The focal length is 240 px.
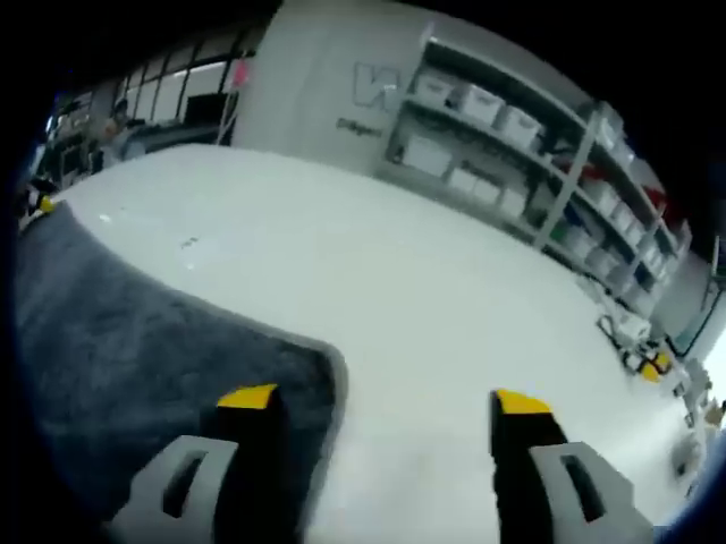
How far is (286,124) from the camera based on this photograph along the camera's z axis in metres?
2.331

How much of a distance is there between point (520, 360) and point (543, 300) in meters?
0.231

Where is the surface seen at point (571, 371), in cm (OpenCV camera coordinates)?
(25.4, 11.6, 22.5)

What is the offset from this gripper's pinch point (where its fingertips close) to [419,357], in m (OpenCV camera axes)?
(0.022, 0.004, 0.056)

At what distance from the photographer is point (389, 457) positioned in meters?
0.112

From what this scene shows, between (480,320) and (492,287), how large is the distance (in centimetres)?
10.9

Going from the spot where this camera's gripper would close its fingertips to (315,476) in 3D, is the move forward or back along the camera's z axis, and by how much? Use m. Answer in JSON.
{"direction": "back", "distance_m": 0.046}

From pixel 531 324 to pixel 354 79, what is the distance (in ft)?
9.789

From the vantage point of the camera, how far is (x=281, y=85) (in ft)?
6.663

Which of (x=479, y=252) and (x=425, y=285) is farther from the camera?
(x=479, y=252)

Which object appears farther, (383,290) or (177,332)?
(383,290)

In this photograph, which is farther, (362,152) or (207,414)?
(362,152)

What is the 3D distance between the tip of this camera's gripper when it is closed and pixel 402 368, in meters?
0.043

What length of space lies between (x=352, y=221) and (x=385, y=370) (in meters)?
0.261

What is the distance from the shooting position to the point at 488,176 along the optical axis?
2.359 m

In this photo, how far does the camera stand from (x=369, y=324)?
0.648ft

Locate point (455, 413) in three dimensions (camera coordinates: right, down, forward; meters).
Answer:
(0.056, 0.094, 0.149)

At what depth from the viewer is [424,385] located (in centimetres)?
16.3

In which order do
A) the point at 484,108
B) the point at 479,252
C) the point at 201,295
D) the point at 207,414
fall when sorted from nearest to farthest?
the point at 207,414 < the point at 201,295 < the point at 479,252 < the point at 484,108

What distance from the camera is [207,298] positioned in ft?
0.518

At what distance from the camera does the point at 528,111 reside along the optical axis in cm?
167.4

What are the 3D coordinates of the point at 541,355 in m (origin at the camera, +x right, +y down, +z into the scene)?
(0.199, 0.088, 0.235)

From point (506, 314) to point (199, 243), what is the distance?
1.249 feet

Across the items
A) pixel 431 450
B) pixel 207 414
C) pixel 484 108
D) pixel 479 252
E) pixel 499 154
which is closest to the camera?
pixel 207 414

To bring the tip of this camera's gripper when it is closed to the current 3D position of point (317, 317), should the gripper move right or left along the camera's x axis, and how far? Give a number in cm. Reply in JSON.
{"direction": "left", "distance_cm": 5.9}

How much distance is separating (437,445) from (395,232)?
31.7 cm

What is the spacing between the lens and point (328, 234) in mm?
307
